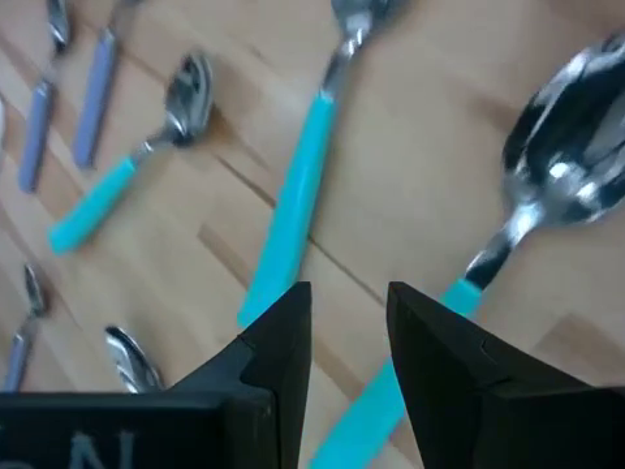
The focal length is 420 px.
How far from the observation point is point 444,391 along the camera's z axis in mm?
73

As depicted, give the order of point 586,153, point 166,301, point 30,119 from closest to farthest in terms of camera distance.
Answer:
point 586,153, point 166,301, point 30,119

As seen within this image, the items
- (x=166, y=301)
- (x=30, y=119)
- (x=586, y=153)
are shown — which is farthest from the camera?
(x=30, y=119)

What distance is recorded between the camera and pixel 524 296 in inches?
5.54

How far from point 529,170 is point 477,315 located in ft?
0.18

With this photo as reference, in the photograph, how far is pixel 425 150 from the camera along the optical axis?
15.7 centimetres

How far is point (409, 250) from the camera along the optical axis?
0.16m

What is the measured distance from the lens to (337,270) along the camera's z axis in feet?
0.60

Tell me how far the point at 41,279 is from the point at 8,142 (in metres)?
0.12

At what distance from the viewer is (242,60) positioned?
0.676 feet

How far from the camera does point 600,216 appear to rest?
0.12 metres

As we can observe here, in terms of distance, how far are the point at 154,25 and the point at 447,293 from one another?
219 mm

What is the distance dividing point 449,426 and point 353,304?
10.7 cm

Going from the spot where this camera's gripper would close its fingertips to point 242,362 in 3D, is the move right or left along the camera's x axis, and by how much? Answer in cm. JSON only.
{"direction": "left", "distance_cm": 2.2}

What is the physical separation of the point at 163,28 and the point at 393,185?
0.17 meters

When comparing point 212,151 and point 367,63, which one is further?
point 212,151

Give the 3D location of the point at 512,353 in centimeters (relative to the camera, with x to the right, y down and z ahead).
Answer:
(3.3, 2.0, 6.9)

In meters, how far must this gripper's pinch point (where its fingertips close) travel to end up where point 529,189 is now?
0.07

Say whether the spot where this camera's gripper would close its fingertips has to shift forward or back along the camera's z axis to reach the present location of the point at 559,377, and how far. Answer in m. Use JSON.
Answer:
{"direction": "back", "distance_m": 0.047}

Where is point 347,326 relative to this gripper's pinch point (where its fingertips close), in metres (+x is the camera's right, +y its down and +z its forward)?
(0.003, 0.022, 0.072)

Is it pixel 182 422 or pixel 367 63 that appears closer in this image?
pixel 182 422

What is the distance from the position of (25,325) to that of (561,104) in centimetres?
41.1

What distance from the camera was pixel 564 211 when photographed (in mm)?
127

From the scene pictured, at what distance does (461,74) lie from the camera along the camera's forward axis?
0.15 meters

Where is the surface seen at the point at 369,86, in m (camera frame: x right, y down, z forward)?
(0.023, -0.059, 0.169)

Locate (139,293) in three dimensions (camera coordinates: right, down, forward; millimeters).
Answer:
(-107, 37, 264)
